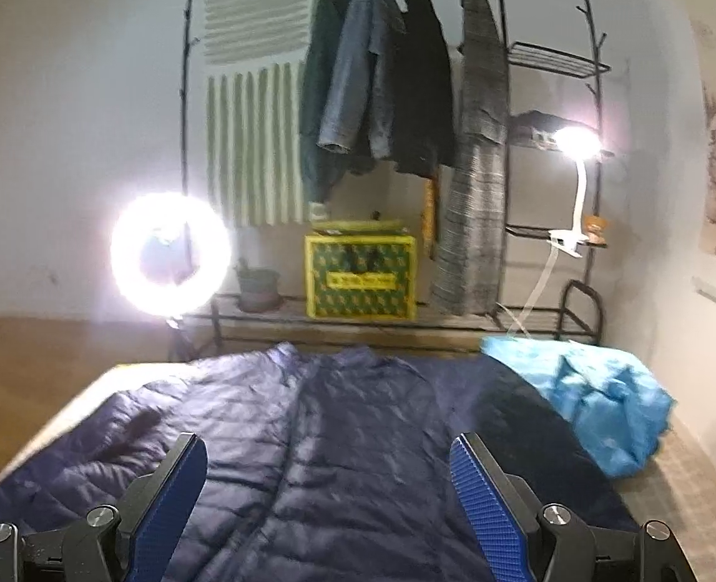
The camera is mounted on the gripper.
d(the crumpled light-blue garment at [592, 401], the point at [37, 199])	2.645 m.
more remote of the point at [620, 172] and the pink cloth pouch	Pink cloth pouch not found.
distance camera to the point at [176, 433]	0.518 m.
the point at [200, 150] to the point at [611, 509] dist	1.410 m.
